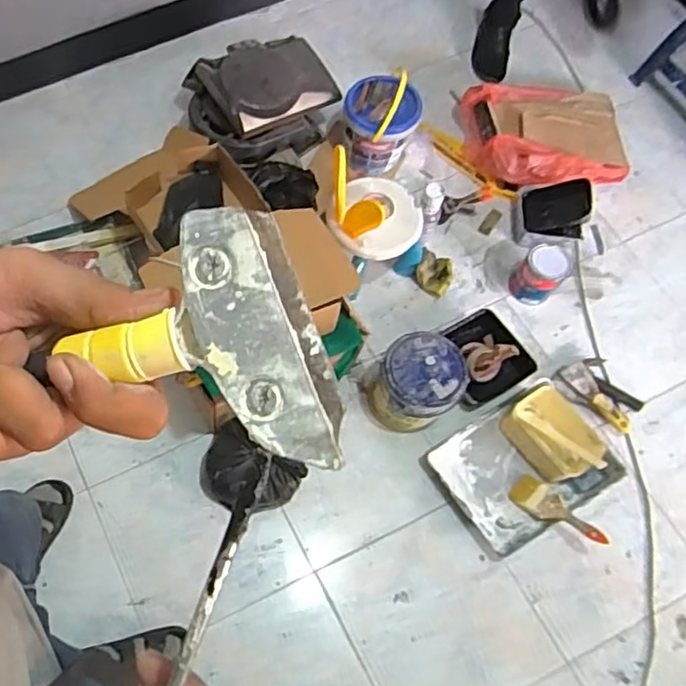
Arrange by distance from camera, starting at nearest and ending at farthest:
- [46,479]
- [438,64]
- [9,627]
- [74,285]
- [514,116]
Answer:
[74,285] → [9,627] → [46,479] → [514,116] → [438,64]

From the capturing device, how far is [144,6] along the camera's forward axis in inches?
81.20

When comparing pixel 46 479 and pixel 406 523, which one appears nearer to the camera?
pixel 46 479

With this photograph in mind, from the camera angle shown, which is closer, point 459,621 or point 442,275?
point 459,621

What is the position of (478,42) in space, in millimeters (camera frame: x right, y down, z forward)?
(438, -1057, 2464)

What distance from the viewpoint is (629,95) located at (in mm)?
2502

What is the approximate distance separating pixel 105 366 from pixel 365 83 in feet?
6.32

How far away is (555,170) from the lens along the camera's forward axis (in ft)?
6.86

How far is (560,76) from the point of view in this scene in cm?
265.2

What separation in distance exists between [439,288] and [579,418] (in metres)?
0.49

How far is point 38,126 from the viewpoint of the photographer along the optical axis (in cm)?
200.1

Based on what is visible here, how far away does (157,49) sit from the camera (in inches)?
89.07

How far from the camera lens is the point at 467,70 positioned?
95.68 inches

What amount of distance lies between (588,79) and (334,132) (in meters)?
1.06

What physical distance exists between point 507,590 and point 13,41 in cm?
206.7

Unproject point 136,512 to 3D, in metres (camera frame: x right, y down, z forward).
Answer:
(-0.511, 0.415, 1.511)

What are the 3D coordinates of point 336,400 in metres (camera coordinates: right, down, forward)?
(-0.005, 0.020, 0.231)

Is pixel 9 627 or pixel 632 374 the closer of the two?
pixel 9 627

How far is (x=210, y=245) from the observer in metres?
0.23

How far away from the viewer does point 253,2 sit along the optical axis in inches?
91.61

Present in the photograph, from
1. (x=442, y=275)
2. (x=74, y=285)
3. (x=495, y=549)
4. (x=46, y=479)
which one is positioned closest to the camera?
(x=74, y=285)

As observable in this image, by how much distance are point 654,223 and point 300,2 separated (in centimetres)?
143.1

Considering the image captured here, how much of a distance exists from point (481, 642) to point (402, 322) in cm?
83.0
